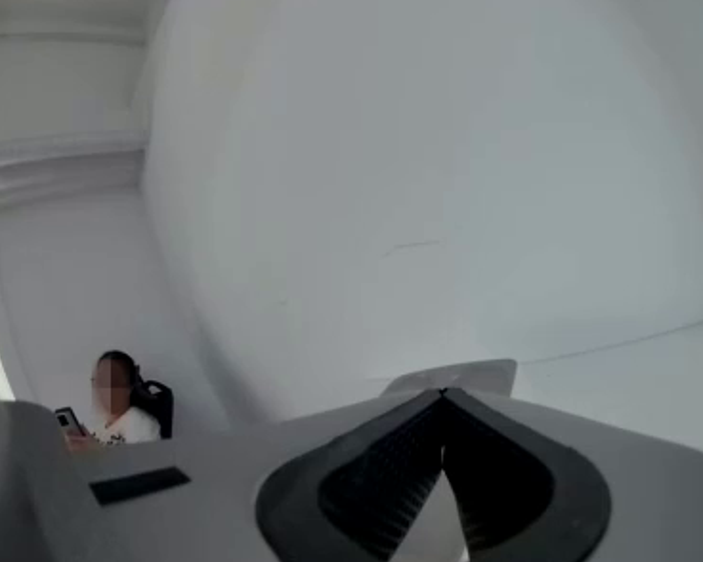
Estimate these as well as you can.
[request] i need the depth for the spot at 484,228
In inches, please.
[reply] ~15.6 in
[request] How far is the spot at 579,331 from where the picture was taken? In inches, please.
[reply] ~13.5 in
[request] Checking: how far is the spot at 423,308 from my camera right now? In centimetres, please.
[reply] ~52.3 cm
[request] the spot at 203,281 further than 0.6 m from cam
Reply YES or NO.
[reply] YES
